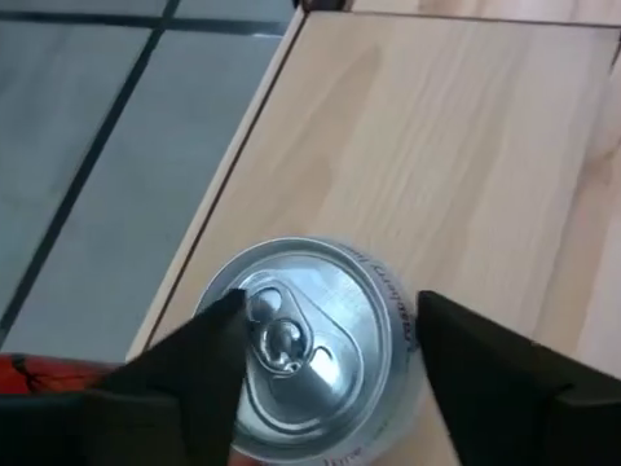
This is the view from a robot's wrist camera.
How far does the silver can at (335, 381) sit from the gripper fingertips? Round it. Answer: 0.02 m
